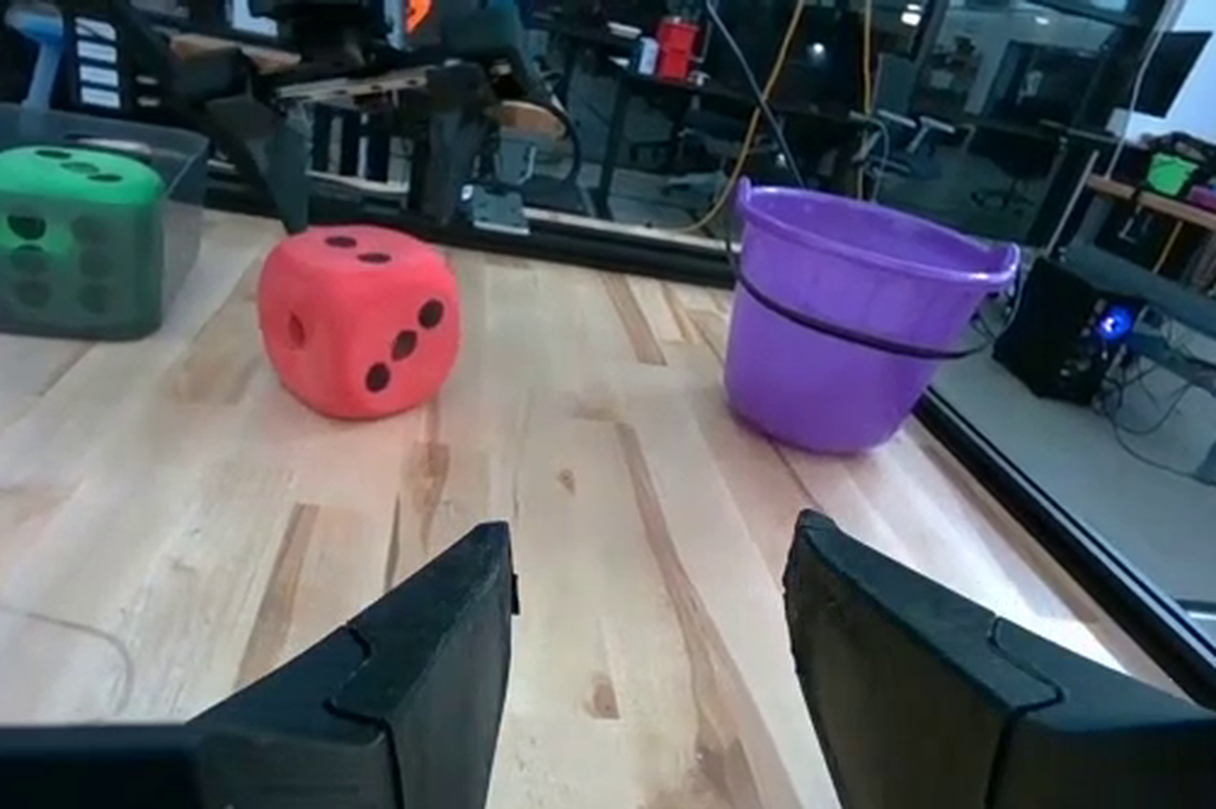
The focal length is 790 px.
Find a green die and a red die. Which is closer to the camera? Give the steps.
Green die: pixel (76, 257), depth ≈ 41.1 cm
Red die: pixel (357, 287), depth ≈ 37.2 cm
Compare the depths: 37.2 < 41.1
Answer: red die
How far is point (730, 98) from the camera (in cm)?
359.5
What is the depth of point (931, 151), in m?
4.50
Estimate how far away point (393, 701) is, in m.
0.06
